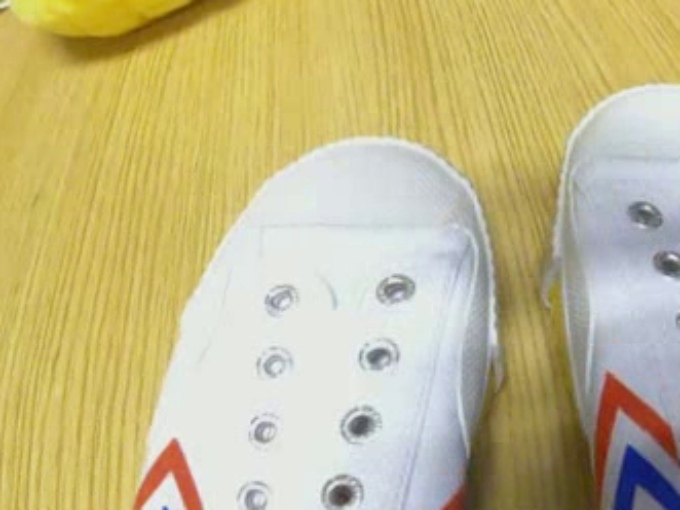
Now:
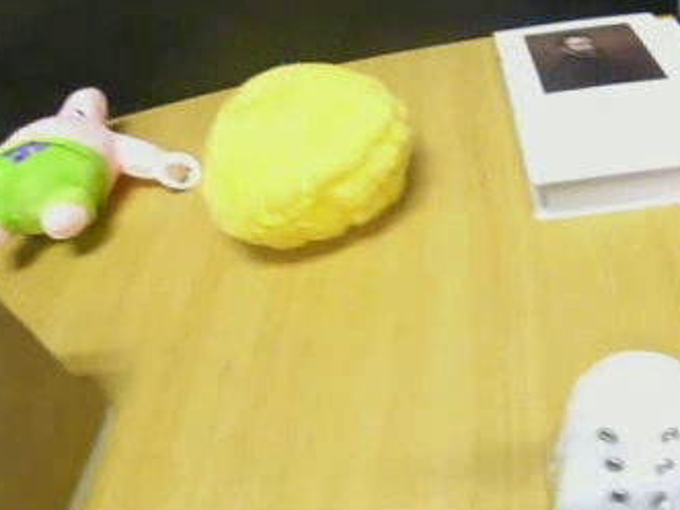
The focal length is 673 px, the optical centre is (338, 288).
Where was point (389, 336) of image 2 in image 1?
[256, 121]
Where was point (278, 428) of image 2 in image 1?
[104, 273]
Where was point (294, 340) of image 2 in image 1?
[124, 149]
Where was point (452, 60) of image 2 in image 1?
out of view
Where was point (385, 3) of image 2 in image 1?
out of view
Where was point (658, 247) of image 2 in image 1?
out of view
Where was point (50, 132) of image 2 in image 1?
out of view
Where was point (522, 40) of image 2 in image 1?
out of view
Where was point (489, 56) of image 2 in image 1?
out of view
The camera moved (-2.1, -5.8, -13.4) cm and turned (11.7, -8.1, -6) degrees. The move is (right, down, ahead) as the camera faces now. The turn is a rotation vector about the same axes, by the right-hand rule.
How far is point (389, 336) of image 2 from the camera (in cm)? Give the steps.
Match in image 1: (256, 121)
Lens distortion: too large to triangulate
Depth by eye ≈ 41.8 cm
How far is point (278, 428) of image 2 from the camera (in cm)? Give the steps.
Match in image 1: (104, 273)
Lens distortion: too large to triangulate
Depth by eye ≈ 39.3 cm
